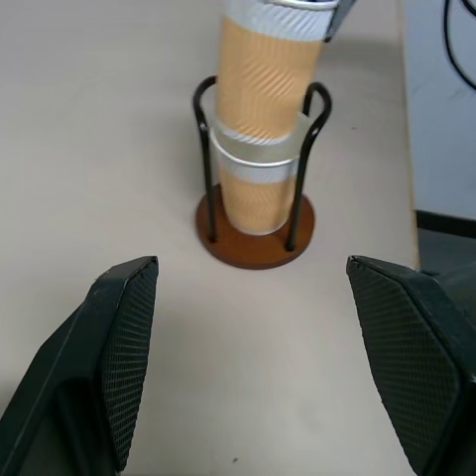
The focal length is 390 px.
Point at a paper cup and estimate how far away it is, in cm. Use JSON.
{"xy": [271, 42], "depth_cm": 19.6}
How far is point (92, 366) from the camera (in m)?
0.06
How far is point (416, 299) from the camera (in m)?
0.07
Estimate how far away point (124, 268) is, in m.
0.09
